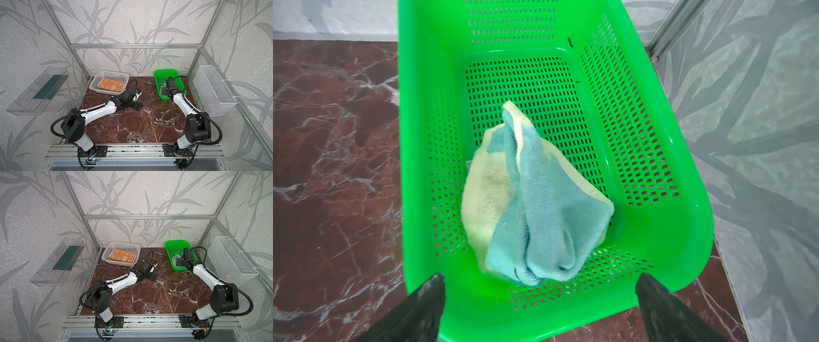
- Which is the more faraway one, point (679, 326) or the green basket at (687, 236)?
- The green basket at (687, 236).
- Which is the more faraway one, point (486, 285) or point (645, 44)?
- Point (645, 44).
- Which is the more faraway one, point (331, 300) or point (337, 125)?
- Point (337, 125).
- Can you tell how far point (387, 179) is from the camera (cm)?
- 24.6 cm.
